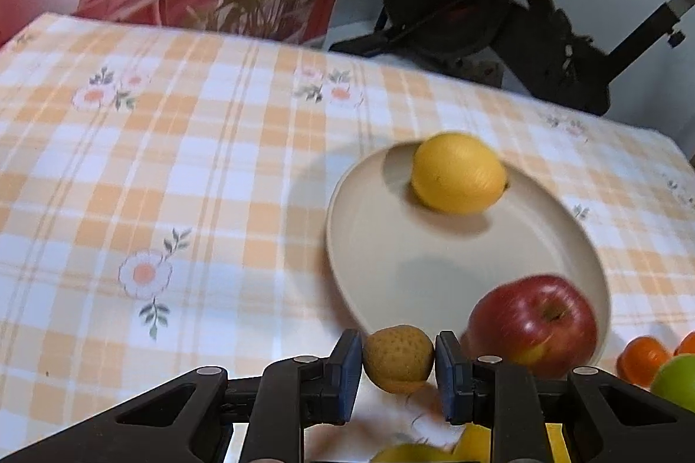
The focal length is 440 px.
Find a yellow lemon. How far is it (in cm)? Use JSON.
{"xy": [456, 180], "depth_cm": 27.4}
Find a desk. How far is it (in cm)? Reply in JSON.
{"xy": [110, 167], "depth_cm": 24.7}
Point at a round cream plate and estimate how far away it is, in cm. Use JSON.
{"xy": [370, 250], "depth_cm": 26.8}
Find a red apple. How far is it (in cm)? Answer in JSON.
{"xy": [532, 318], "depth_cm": 20.3}
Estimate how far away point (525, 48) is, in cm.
118.2
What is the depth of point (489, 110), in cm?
43.6
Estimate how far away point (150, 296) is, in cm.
20.8
